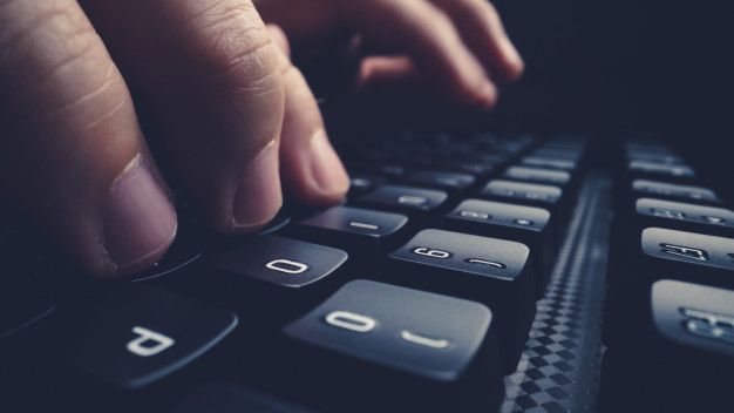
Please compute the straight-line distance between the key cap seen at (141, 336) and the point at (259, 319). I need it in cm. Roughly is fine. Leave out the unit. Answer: 1
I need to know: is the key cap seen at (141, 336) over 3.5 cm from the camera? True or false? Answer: true
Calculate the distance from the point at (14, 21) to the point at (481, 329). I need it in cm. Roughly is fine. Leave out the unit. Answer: 5
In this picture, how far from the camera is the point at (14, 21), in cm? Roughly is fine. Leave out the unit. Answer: 7
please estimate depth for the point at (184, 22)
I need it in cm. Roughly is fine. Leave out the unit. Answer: 9
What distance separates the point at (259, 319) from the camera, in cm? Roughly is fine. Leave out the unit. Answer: 7
